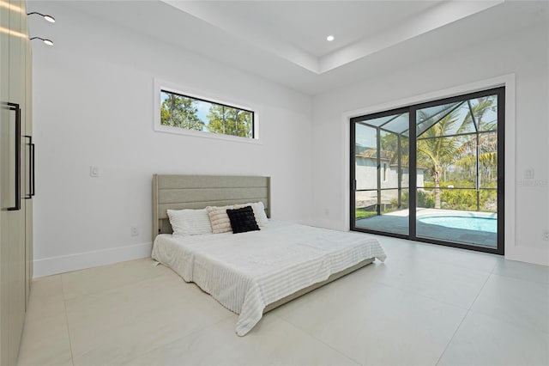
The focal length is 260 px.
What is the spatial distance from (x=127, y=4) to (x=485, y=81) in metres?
4.55

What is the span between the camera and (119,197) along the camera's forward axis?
10.6 ft

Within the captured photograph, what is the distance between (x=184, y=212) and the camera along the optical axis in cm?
339

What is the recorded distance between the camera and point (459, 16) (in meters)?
3.07

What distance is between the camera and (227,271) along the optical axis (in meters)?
2.09

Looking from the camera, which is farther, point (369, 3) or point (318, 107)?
point (318, 107)

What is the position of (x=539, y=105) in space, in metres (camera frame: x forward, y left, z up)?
(3.16, -3.20, 0.94)

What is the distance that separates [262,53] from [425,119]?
280cm

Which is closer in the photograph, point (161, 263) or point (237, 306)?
point (237, 306)

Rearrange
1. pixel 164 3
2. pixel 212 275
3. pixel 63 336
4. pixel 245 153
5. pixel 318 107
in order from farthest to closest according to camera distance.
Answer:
pixel 318 107 > pixel 245 153 > pixel 164 3 > pixel 212 275 > pixel 63 336

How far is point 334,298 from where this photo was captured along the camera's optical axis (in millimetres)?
2223

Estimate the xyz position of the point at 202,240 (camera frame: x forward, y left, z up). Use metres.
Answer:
(2.98, 0.83, -0.65)

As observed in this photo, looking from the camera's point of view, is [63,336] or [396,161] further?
[396,161]

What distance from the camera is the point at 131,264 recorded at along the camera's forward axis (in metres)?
3.12

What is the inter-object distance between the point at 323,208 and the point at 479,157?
2761 mm

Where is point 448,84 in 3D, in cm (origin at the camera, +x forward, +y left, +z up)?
(386, -257, 145)

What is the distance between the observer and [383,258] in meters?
3.12

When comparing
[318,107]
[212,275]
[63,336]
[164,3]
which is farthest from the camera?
[318,107]

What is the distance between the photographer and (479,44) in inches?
140

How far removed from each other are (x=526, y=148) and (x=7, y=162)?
188 inches

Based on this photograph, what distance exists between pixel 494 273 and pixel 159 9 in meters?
4.67

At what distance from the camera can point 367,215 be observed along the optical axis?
16.8ft

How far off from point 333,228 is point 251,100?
296 cm
